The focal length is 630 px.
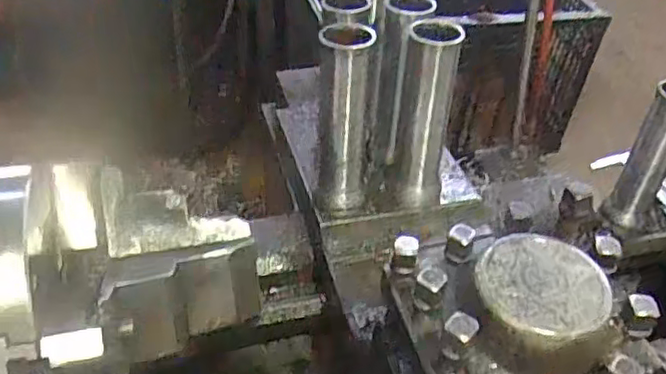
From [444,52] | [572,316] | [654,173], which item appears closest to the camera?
[572,316]

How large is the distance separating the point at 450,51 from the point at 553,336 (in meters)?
0.30

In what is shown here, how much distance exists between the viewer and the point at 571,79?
6.123ft

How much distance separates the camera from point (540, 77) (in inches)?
33.95

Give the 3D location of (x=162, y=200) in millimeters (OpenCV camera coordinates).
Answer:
(-130, 10, 484)

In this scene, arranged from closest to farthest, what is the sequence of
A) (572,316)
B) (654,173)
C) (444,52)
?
(572,316) < (444,52) < (654,173)

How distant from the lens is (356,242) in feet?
2.14

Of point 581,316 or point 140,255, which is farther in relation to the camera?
point 140,255

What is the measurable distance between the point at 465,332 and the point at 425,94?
11.76 inches

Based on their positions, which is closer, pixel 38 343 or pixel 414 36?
pixel 38 343

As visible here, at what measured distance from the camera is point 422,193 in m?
0.67

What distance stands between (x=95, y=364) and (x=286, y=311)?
0.974ft

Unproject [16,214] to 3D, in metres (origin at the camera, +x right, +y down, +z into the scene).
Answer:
(-0.197, 0.017, 0.395)

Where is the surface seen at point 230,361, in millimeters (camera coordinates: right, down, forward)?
(-115, 195, 710)

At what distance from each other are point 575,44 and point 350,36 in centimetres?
145.0

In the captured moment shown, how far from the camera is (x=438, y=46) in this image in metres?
0.58

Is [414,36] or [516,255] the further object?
[414,36]

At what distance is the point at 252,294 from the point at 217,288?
2.8 centimetres

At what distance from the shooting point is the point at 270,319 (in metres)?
0.67

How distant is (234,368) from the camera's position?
2.325 feet

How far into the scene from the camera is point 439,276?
39.8 centimetres

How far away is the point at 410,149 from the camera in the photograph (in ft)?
2.12

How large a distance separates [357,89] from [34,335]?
1.119 ft
